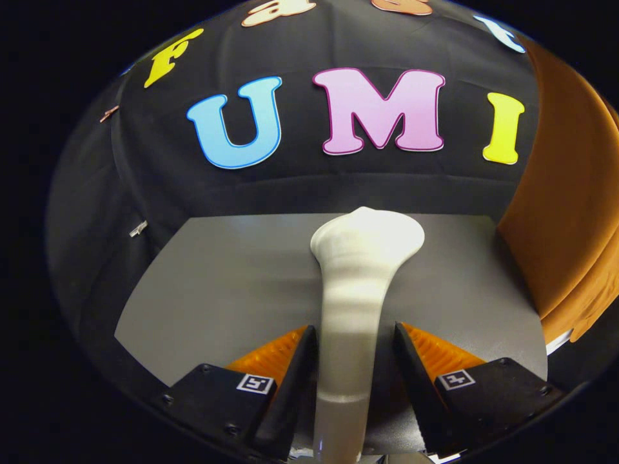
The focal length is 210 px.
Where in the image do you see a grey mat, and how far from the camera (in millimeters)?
(226, 283), 240 millimeters

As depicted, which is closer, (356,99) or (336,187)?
(356,99)

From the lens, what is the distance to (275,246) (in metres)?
0.278

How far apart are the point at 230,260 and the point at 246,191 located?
0.512 metres

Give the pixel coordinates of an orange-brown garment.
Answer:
(581, 212)

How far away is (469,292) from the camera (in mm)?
152

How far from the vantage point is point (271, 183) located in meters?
0.683

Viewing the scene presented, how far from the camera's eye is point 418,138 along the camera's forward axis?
0.483 meters

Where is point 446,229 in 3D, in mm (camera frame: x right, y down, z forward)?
(175, -5, 231)

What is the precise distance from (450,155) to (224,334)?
704mm

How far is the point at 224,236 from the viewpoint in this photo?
0.321m

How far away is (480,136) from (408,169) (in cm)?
27.3

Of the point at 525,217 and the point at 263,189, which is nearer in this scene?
the point at 525,217

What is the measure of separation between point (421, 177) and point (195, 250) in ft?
2.050

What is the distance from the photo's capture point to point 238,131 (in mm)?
570

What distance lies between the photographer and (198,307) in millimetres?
216

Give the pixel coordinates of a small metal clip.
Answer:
(138, 228)

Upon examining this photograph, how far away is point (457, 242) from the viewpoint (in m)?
0.208

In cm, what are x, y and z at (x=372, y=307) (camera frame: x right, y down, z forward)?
(4.4, 6.4, 14.1)

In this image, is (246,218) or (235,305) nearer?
(235,305)

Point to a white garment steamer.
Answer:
(367, 241)
